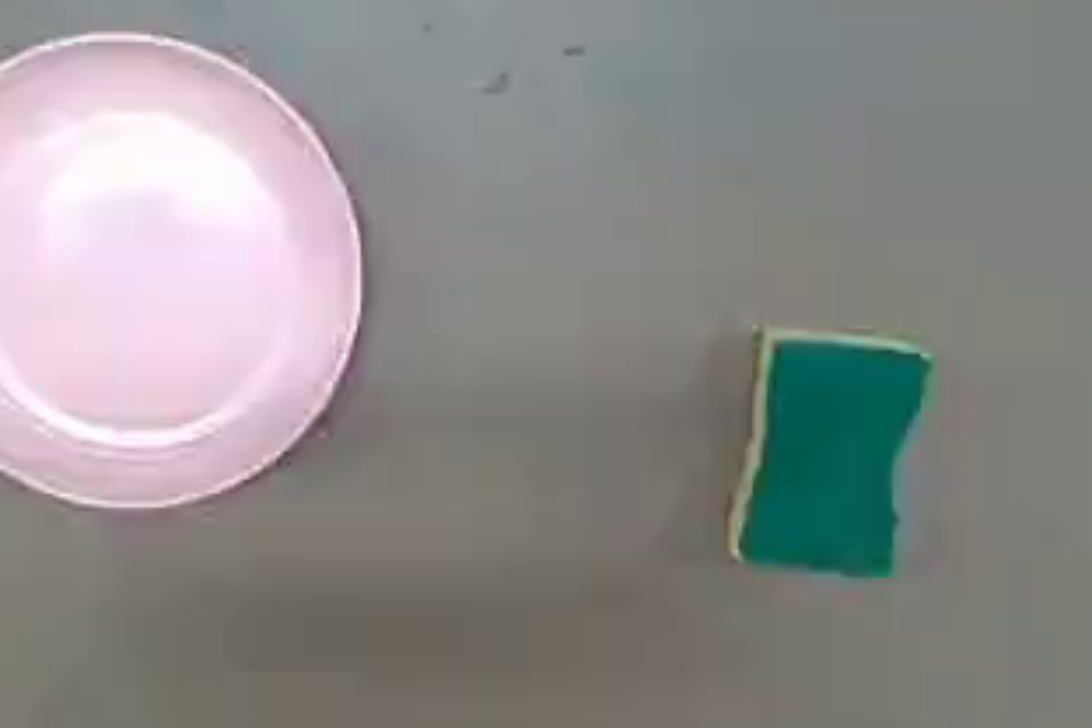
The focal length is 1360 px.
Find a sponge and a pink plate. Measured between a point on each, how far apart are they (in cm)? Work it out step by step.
Sponge: at (838, 393), depth ≈ 57.7 cm
Pink plate: at (124, 243), depth ≈ 58.6 cm
Gap across the image ≈ 31.3 cm
Depth gap = 58.6 - 57.7 = 0.9 cm
Total distance = √(gap across the image² + depth gap²) = √(31.3² + 0.9²) = 31.3 cm
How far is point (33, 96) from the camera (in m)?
0.565
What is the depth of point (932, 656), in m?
0.627
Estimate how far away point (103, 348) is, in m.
0.595
